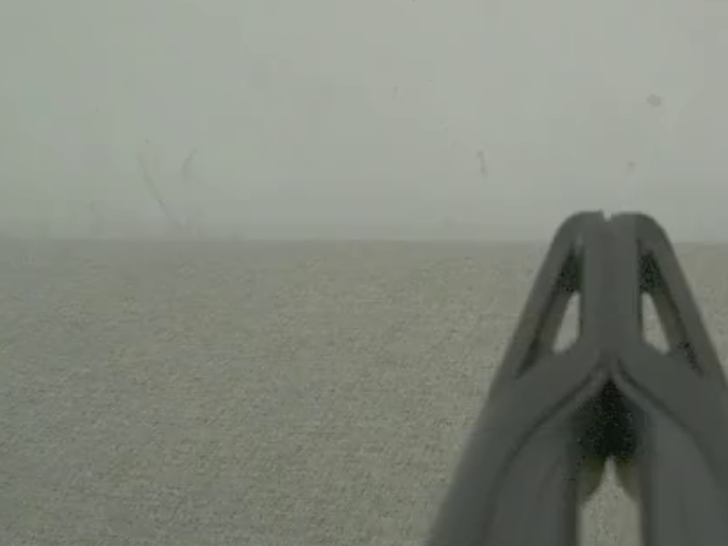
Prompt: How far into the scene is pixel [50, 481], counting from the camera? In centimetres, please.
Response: 37.4

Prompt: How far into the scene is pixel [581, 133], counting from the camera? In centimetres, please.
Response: 57.2

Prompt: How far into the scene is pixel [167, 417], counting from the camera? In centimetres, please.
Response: 39.8

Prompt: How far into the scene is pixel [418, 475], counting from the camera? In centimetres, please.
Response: 33.1

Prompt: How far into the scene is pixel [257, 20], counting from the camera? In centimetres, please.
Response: 63.2

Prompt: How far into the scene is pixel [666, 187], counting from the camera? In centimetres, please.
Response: 56.3

